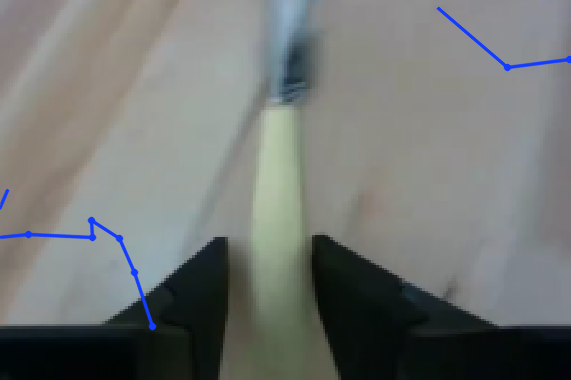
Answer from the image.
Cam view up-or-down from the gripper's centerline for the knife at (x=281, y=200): up
